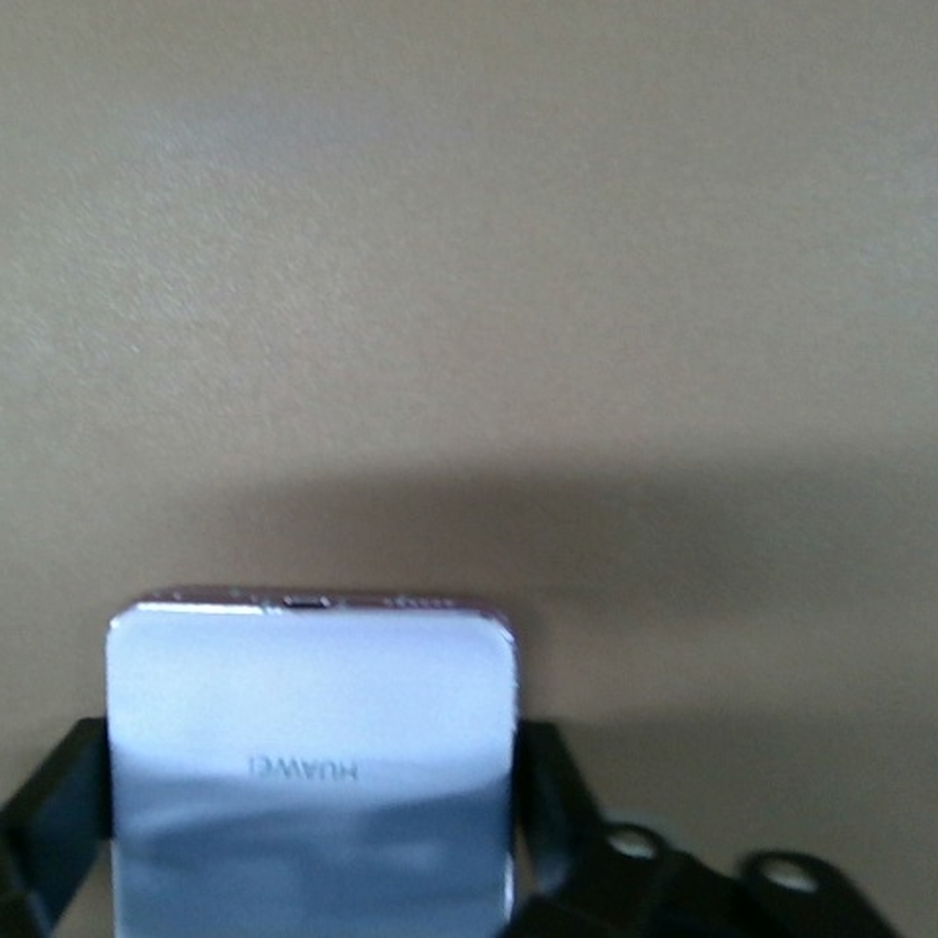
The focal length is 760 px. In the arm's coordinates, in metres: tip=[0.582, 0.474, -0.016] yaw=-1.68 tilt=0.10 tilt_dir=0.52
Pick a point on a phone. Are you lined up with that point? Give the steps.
Phone: pixel (313, 774)
Where the gripper would land: (326, 747)
Error right in the picture: about 0.001 m
Error up in the picture: about 0.007 m, after correcting for the viewing angle (in raw pixels, the point is below the landing spot)
Picture right, in the arm's axes = (cos(yaw), sin(yaw)) = (cos(-1.68), sin(-1.68)) = (-0.109, -0.994)
Picture up, in the arm's axes = (-sin(yaw), cos(yaw)) = (0.994, -0.109)
Move = error right * picture right + error up * picture up = 0.001 * (-0.109, -0.994) + 0.007 * (0.994, -0.109) = (0.007, -0.002) m
Goal = tip + move = (0.582, 0.474) + (0.007, -0.002) = (0.589, 0.472) m
Length of the move = sqrt(0.007^2 + (-0.002)^2) = 0.007 m
Lined up (within 0.02 m)? 0.007 < 0.02, so yes
